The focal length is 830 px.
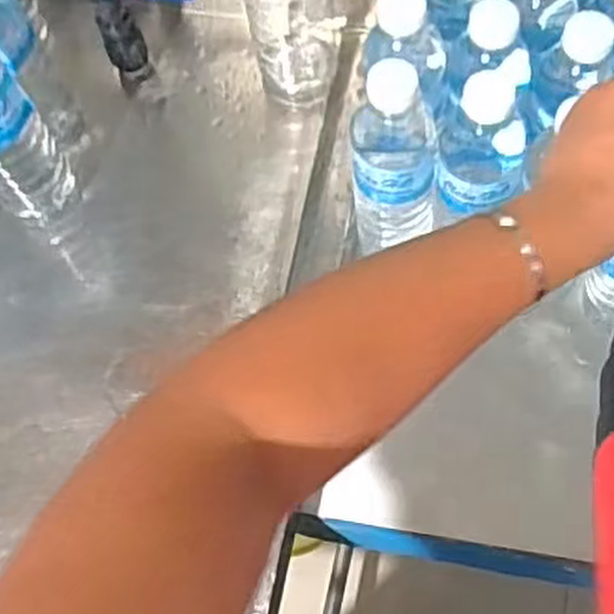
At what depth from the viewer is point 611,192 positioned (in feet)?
1.36

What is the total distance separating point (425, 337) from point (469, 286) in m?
0.03

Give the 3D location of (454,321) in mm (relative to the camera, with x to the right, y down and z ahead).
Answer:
(66, 8, 367)

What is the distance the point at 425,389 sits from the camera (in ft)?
1.18

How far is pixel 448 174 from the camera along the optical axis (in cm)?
57.6

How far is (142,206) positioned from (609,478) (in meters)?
0.49

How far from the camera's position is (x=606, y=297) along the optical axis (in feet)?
2.07

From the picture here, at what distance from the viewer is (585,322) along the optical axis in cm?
62.6

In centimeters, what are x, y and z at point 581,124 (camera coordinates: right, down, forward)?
(14.1, -9.0, 43.5)

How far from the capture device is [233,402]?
0.31 meters

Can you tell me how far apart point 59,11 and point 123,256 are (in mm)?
239

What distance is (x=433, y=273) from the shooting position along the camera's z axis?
367mm

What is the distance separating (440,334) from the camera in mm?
363

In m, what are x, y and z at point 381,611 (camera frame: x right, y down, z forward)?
(0.126, 0.515, 1.338)

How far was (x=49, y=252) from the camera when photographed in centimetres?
67.8

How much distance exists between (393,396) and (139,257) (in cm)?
41.8

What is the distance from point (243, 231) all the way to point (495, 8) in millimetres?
255
